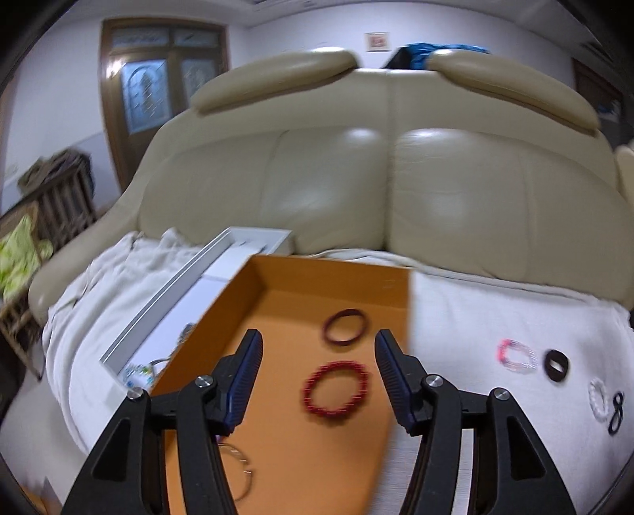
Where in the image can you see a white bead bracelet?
[599, 397]

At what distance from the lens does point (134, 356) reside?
25.5cm

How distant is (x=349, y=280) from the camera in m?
0.281

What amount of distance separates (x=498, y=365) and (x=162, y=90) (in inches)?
143.35

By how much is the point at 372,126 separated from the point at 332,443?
22.09 inches

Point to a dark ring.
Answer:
(556,365)

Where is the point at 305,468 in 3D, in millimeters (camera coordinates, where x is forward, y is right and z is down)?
(154, -9, 164)

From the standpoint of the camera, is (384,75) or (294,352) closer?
(294,352)

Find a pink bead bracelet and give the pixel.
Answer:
(517,355)

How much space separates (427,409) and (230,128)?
0.726 meters

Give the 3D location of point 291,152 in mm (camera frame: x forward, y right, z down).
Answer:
(450, -52, -242)

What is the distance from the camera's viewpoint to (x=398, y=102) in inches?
16.89

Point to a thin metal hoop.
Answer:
[240, 475]

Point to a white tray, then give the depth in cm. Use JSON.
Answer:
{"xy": [159, 313], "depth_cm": 30.7}

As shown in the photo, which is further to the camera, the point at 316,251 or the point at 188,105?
the point at 188,105

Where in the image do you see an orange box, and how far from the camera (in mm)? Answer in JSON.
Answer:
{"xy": [396, 277], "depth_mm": 255}

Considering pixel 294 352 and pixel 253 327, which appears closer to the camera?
pixel 294 352

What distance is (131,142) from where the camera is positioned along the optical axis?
1.839 metres

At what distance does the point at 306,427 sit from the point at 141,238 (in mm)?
690

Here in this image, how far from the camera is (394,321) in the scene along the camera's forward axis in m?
0.266

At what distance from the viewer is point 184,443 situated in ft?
0.151

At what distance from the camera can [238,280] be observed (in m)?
0.283

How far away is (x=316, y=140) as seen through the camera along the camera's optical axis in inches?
17.67
